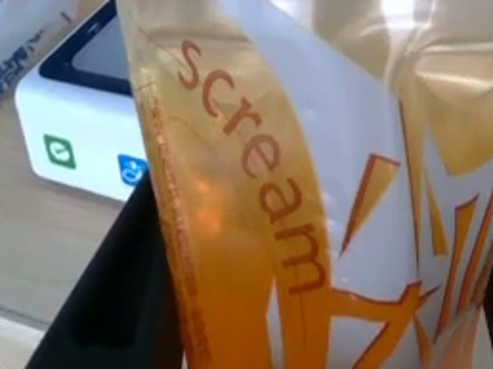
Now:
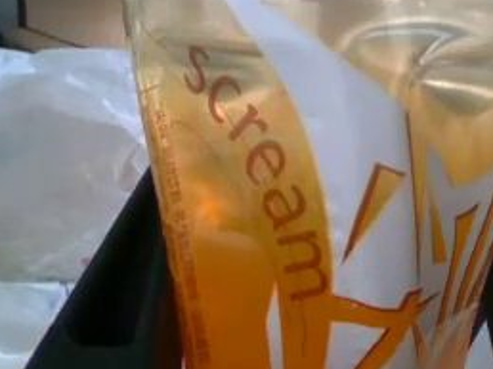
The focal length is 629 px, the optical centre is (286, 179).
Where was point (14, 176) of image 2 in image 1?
out of view
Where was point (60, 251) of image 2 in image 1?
out of view
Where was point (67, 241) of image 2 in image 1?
out of view
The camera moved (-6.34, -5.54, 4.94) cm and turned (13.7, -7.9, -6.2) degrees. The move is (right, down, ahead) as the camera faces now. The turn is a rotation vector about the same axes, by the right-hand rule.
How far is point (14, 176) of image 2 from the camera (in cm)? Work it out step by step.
Same point in image 1: out of view, so can't triangulate
Depth by eye: about 51.1 cm
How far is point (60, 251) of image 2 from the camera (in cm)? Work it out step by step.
Same point in image 1: out of view, so can't triangulate
Depth by eye: about 45.8 cm
